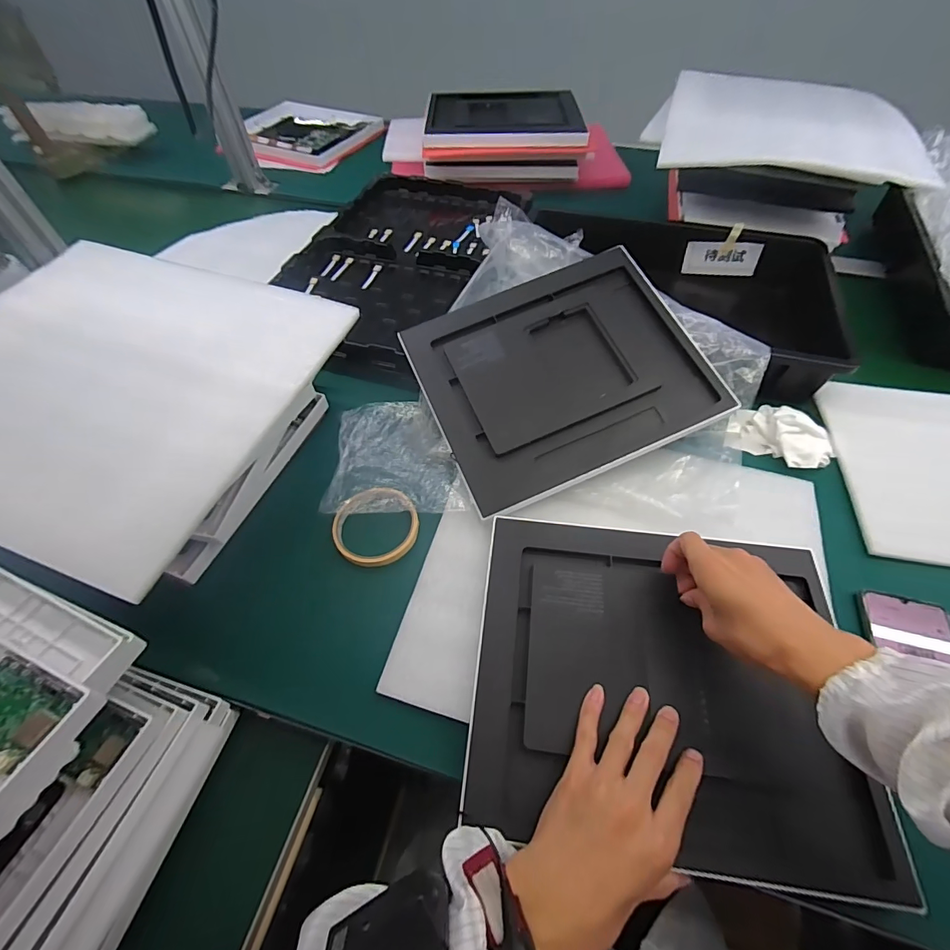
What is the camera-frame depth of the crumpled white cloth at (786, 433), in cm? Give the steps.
Edges: (729, 418), (834, 453)
Actual span parallel to the image plane ≈ 12.8 cm
Apparent span = √((834 − 729)² + (453 − 418)²) = 111 px
Focal length ≈ 440 px
Distance from the camera = focal length × actual span / apparent span = 440 × 12.8 / 111 = 50.7 cm
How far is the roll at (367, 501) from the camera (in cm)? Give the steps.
Edges: (331, 526), (419, 526)
Actual span parallel to the image plane ≈ 9.2 cm
Apparent span = 419 − 331 = 88 px
Distance from the camera = focal length × actual span / apparent span = 440 × 9.2 / 88 = 46.0 cm
